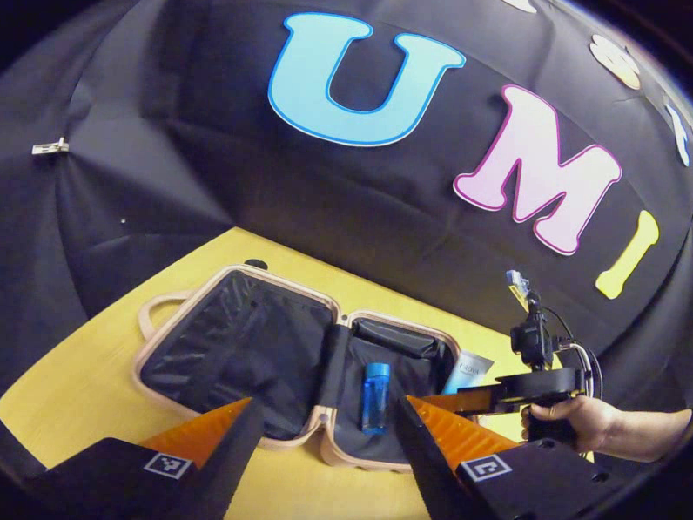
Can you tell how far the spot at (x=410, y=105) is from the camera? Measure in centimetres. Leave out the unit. 41.9
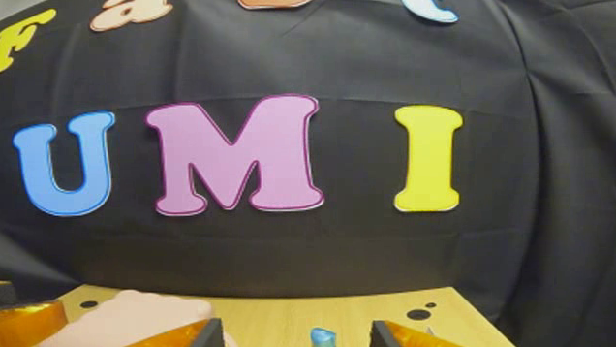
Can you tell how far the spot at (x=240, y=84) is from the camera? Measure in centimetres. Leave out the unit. 63.6
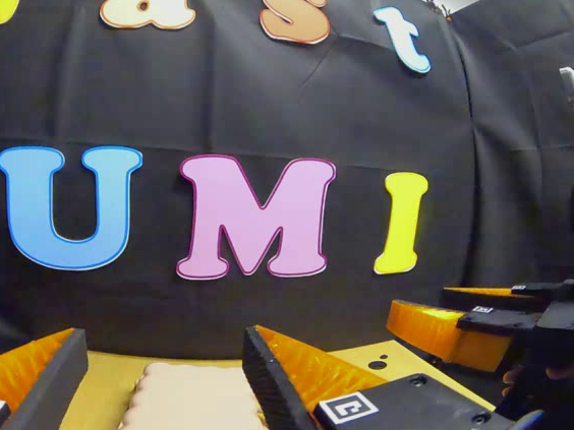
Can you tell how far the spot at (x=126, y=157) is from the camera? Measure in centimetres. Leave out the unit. 63.3
